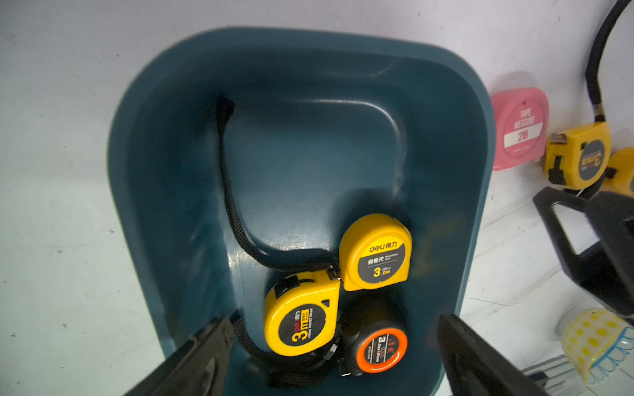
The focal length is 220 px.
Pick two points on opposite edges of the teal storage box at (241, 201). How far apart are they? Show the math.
Physical size ≈ 16.7 cm
Edge pixels: (110, 183), (476, 235)
Apparent size = √((476 − 110)² + (235 − 183)²) = 370 px
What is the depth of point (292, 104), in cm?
13.5
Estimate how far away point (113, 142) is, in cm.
6.5
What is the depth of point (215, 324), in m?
0.09
